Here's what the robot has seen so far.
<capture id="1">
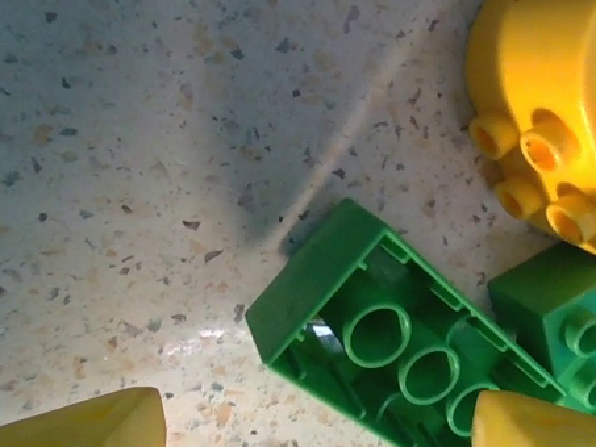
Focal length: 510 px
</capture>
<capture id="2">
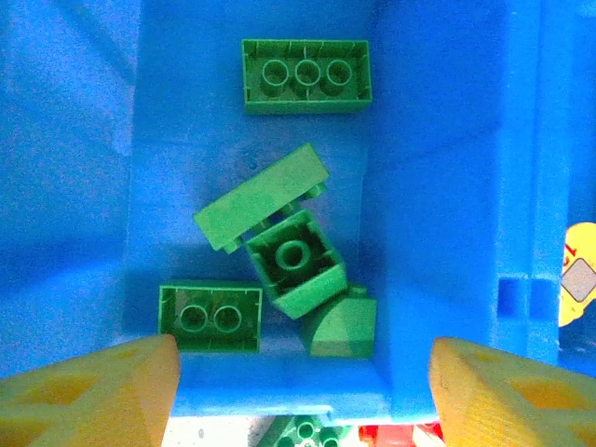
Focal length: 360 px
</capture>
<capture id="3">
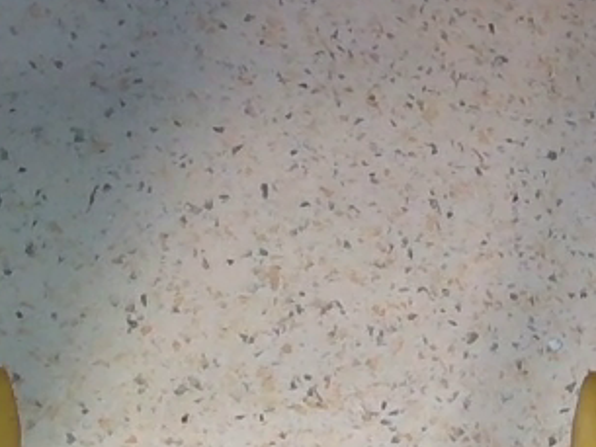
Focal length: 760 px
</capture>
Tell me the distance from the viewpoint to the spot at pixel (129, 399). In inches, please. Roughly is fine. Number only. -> 8
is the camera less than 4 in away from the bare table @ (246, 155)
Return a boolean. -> False
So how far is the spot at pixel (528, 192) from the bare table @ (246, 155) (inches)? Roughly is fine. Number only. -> 4
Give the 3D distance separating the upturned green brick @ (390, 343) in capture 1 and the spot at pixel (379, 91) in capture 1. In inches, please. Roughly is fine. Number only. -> 2
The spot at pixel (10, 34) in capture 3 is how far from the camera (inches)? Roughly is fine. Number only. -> 8
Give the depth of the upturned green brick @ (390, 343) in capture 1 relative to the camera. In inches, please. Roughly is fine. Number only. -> 4
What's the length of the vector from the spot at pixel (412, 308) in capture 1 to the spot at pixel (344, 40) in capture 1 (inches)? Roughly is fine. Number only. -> 2
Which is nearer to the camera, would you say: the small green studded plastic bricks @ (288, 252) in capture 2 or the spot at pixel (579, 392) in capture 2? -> spot at pixel (579, 392) in capture 2
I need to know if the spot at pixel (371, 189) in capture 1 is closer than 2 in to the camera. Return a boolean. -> False
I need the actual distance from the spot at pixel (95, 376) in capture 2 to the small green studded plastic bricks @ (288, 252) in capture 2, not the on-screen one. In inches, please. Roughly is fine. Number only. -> 4
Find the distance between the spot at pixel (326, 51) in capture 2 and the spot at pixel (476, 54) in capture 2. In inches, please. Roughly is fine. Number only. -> 4
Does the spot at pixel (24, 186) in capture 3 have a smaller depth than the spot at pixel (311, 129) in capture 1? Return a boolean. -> False
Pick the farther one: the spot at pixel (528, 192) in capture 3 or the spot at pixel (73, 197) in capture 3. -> spot at pixel (528, 192) in capture 3
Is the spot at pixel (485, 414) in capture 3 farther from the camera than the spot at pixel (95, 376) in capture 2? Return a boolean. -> True
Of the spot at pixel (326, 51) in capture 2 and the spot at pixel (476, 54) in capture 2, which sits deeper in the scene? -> spot at pixel (326, 51) in capture 2
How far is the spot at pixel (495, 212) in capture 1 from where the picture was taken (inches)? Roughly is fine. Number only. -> 5
